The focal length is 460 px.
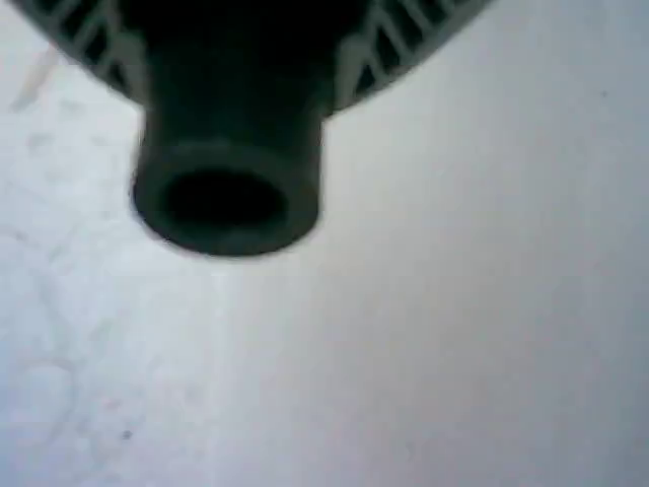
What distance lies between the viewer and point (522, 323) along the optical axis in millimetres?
235

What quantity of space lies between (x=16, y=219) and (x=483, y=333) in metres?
0.262

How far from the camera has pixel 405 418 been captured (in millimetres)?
237

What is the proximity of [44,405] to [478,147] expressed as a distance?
271 mm

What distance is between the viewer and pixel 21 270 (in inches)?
9.99

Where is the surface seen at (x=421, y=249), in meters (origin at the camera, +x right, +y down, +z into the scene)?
(0.045, 0.003, 0.241)

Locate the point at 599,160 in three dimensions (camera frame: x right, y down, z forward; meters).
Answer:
(0.136, -0.043, 0.237)

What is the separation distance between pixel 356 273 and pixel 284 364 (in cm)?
6.2

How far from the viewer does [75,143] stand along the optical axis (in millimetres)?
256

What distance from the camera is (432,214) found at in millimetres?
242

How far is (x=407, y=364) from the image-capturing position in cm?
23.8

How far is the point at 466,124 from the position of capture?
0.796 feet

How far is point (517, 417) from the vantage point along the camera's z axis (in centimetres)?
23.3

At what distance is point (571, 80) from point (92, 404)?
306 mm
